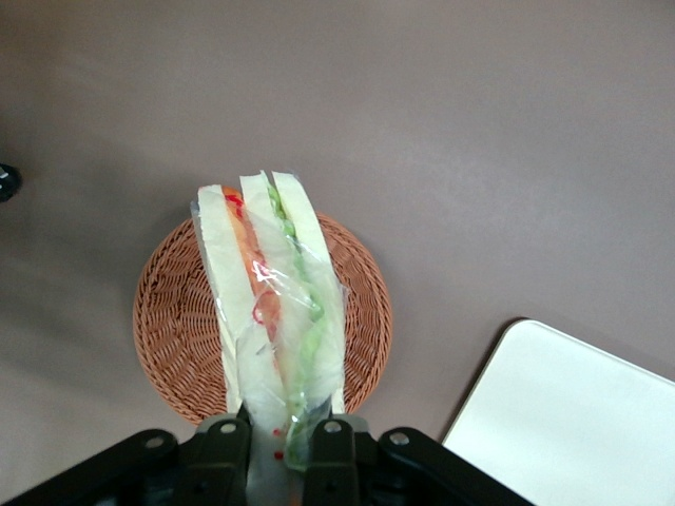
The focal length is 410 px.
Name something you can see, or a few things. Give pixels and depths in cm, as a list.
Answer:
- sandwich (272, 317): 13.1 cm

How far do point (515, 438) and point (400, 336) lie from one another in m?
0.221

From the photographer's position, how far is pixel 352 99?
47.4 centimetres

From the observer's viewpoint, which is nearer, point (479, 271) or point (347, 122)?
point (347, 122)

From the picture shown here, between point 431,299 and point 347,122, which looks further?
point 431,299

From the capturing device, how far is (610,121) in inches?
19.29

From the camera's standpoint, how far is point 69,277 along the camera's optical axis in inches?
19.70

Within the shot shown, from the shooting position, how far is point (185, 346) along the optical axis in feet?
1.664

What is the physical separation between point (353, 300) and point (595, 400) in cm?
36.4

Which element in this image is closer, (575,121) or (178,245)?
(178,245)

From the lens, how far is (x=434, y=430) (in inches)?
21.98

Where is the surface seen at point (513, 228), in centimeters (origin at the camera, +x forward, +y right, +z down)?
(50.9, 21.6, -3.8)

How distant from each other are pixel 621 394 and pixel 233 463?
0.630 meters

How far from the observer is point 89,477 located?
3.63 inches

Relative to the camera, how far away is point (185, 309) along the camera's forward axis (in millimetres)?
502

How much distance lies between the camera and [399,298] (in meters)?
0.521

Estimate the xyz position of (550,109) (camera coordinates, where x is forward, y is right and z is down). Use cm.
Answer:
(48.4, 25.0, -17.8)

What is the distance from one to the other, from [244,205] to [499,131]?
425 mm
